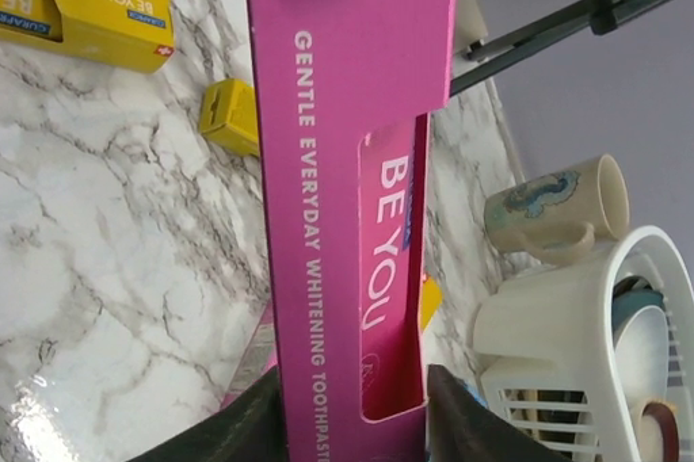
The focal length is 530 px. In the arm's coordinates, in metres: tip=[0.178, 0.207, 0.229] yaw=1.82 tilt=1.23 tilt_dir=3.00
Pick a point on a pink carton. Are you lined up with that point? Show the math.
Pink carton: pixel (351, 53)
Spot straight below the gripper: (358, 376)
Gap right in the picture ≈ -0.050 m
Gap up in the picture ≈ 0.051 m
Picture right, in the arm's axes = (cos(yaw), sin(yaw)) = (cos(1.82), sin(1.82)) = (-0.247, 0.969)
Picture up, in the arm's axes = (-sin(yaw), cos(yaw)) = (-0.969, -0.247)
Move = gap right × picture right + gap up × picture up = -0.050 × (-0.247, 0.969) + 0.051 × (-0.969, -0.247) = (-0.037, -0.061) m
Target = tip + move = (0.178, 0.207) + (-0.037, -0.061) = (0.141, 0.146) m
Distance to move = √((-0.037)² + (-0.061)²) = 0.071 m
Lined up (within 0.02 m)? 0.071 ≥ 0.02, so no
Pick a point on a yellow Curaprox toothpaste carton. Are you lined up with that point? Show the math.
Yellow Curaprox toothpaste carton: pixel (100, 19)
Spot straight below the gripper: (358, 376)
Gap right in the picture ≈ -0.024 m
Gap up in the picture ≈ 0.199 m
Picture right, in the arm's axes = (cos(yaw), sin(yaw)) = (cos(1.82), sin(1.82)) = (-0.247, 0.969)
Picture up, in the arm's axes = (-sin(yaw), cos(yaw)) = (-0.969, -0.247)
Move = gap right × picture right + gap up × picture up = -0.024 × (-0.247, 0.969) + 0.199 × (-0.969, -0.247) = (-0.187, -0.072) m
Target = tip + move = (0.178, 0.207) + (-0.187, -0.072) = (-0.009, 0.135) m
Distance to move = √((-0.187)² + (-0.072)²) = 0.200 m
Lined up (within 0.02 m)? 0.200 ≥ 0.02, so no
